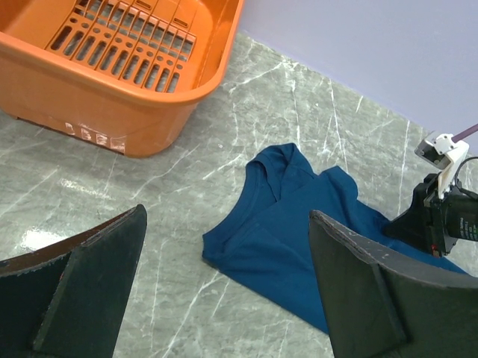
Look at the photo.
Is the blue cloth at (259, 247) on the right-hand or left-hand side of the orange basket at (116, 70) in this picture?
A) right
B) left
A)
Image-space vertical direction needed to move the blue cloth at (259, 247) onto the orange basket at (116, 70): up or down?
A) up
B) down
A)
